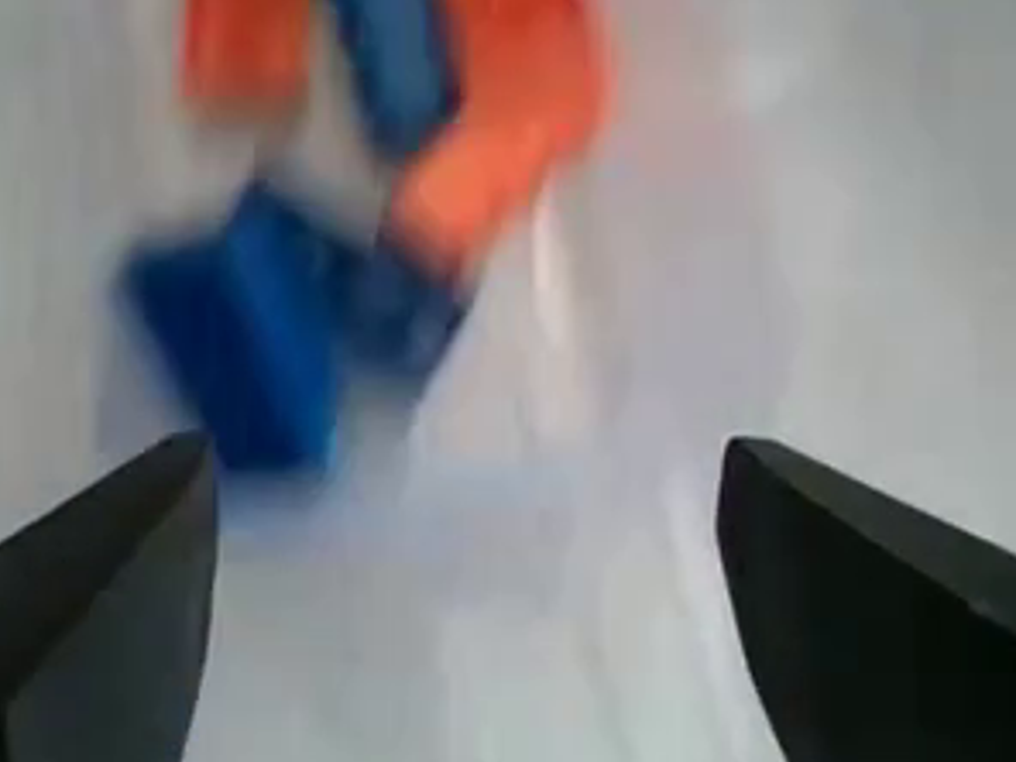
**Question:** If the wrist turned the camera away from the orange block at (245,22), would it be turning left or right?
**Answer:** Right.

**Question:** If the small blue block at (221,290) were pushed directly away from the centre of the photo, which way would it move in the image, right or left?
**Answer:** Left.

